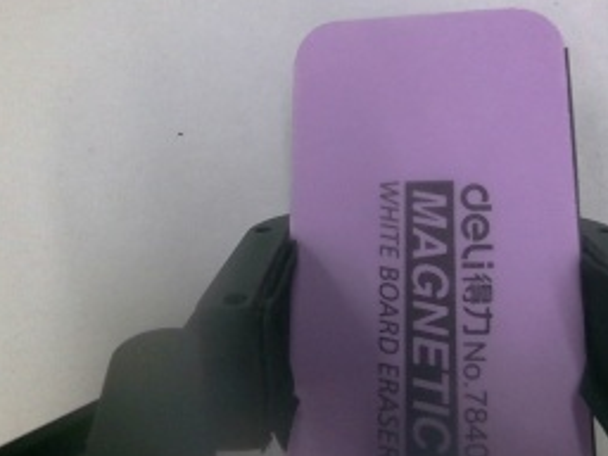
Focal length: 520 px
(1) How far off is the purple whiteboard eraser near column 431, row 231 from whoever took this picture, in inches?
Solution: about 3.0 in
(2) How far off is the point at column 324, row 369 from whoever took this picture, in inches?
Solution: about 3.0 in
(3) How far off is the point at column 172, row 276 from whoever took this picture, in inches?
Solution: about 5.0 in
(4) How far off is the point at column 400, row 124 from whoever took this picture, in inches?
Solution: about 3.1 in
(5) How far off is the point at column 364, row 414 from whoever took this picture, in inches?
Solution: about 2.9 in
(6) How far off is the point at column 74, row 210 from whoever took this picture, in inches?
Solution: about 5.3 in
